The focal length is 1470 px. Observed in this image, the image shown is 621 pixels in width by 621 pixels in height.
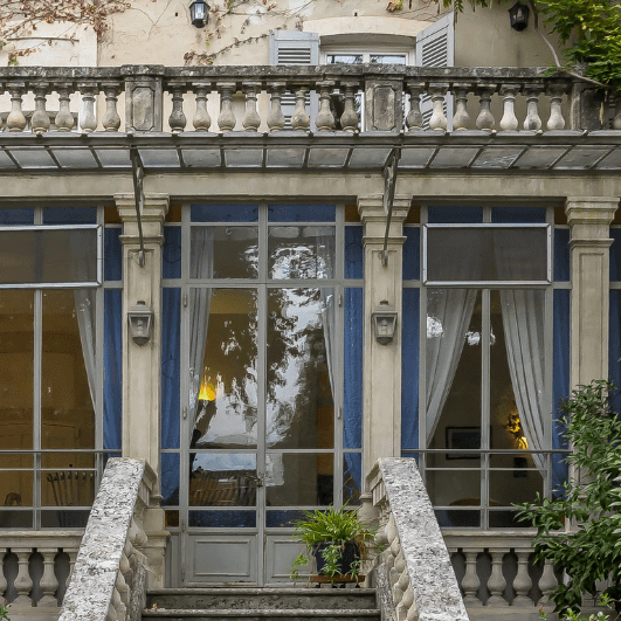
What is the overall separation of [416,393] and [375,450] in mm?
666

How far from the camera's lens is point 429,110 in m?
12.6

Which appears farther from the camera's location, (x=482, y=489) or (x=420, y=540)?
(x=482, y=489)

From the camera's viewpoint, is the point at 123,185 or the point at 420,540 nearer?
the point at 420,540

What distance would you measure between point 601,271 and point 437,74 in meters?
2.21

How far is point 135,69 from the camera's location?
12.4 meters

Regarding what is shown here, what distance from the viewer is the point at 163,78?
12.4 metres

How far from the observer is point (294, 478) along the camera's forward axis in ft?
41.6

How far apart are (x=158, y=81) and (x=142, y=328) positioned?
2.10 metres

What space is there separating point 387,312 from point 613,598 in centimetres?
327

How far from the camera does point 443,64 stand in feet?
44.8

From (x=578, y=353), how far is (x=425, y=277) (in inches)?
57.8

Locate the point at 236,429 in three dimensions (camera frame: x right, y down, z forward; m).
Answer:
(-0.64, 1.04, 12.76)

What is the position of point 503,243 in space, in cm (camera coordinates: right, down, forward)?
(169, -59, 1286)

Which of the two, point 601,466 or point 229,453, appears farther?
point 229,453

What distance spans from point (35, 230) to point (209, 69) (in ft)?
6.94

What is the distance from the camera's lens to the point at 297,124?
39.7 feet

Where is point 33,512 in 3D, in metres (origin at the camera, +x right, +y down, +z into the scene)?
(-2.37, 1.73, 12.52)

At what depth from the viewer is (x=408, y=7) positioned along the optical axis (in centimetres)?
1429

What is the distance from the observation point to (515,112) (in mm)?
12820

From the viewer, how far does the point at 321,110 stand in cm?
1242
